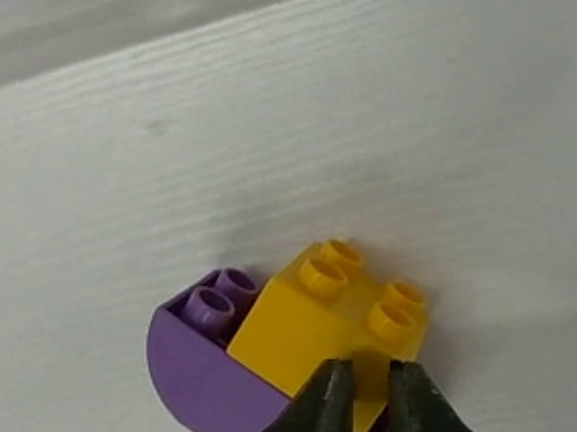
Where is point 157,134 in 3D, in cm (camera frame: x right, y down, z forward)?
(-2.9, -1.8, 18.5)

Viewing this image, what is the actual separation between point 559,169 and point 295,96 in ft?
0.19

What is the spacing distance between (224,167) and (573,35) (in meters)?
0.08

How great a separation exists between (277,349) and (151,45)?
2.89 inches

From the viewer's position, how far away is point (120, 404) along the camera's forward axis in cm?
20.1

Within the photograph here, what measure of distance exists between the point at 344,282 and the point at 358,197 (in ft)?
0.08

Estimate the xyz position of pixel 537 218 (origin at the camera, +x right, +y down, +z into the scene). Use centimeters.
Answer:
(5.2, 0.0, 16.4)

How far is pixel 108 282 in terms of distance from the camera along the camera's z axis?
7.68 inches

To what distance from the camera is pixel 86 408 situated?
0.20 metres

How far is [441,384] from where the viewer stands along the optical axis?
0.580 ft

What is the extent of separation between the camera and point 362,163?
6.79 inches

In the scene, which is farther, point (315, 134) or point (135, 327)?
point (135, 327)

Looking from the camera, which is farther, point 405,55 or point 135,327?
point 135,327

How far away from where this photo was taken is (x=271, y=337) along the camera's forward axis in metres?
0.16

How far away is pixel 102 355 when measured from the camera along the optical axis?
0.655 ft

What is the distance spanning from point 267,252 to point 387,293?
31 millimetres

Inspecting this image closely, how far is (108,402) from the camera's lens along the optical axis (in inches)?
7.94

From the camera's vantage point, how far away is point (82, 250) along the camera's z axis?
7.70 inches

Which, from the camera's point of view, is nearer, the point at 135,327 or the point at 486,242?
the point at 486,242

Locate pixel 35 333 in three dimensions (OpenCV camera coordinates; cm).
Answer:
(-6.2, 2.9, 20.4)

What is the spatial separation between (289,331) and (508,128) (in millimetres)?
61
